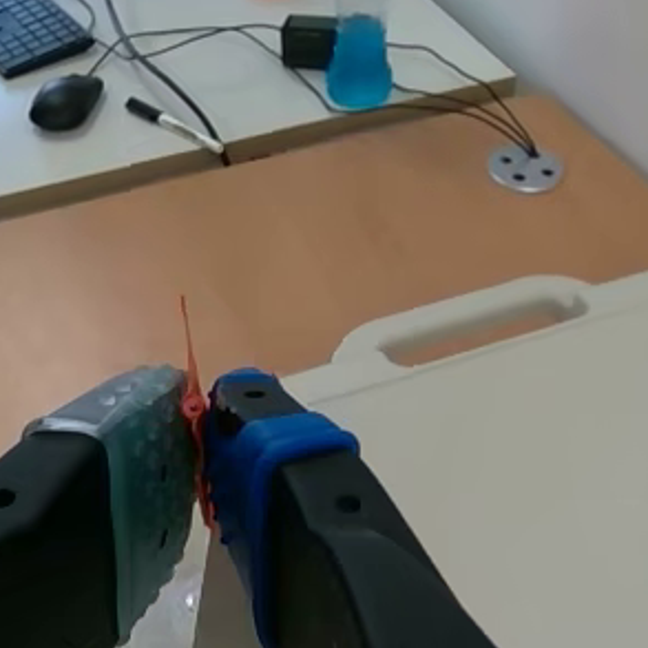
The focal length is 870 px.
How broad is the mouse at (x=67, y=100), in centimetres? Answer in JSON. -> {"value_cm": 6.5}
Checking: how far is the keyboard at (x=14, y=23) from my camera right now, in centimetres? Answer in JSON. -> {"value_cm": 102.5}
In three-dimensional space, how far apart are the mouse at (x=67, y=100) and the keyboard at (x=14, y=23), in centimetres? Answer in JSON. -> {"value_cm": 21.2}
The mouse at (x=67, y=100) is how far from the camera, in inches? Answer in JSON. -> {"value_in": 35.2}
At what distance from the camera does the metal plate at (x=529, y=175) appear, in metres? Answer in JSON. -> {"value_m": 0.841}
